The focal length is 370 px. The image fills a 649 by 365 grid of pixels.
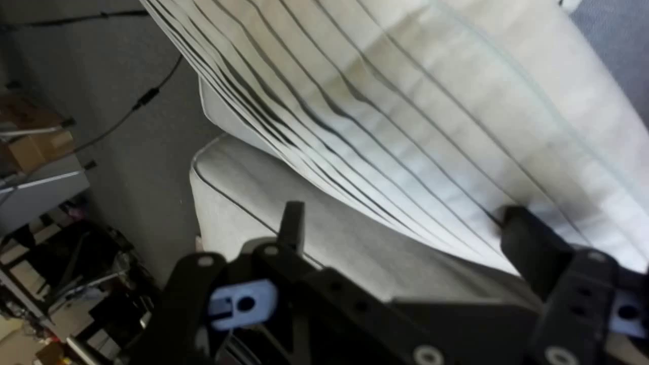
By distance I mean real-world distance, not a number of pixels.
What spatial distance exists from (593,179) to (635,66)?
0.197m

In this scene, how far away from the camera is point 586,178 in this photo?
5.36 inches

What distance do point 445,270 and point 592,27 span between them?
29.7cm

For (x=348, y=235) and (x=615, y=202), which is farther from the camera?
(x=348, y=235)

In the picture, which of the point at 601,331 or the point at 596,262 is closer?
the point at 601,331

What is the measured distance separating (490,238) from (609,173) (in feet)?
0.172

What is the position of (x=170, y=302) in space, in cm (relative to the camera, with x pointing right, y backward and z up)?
(-3.9, -9.2, -3.0)

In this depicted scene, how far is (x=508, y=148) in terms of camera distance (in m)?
0.139

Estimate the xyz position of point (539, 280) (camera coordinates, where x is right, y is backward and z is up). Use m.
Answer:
(0.075, -0.132, -0.035)

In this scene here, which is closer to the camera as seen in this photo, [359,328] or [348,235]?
[359,328]

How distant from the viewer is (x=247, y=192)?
0.512 meters

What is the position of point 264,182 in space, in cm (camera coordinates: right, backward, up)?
(-8.7, -52.3, 0.0)

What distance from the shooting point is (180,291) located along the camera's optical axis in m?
0.096

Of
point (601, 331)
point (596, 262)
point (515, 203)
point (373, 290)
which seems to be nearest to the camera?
point (601, 331)

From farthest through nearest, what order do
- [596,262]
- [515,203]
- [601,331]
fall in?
[515,203] > [596,262] > [601,331]

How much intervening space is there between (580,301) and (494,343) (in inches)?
0.94

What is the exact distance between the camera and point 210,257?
111 millimetres

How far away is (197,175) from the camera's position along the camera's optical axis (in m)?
0.543

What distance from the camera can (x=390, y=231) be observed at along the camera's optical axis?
486 millimetres

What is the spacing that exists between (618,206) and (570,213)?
0.051 feet

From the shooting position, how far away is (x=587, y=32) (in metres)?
0.268

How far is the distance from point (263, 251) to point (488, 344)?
66mm

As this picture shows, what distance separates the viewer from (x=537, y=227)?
0.447ft
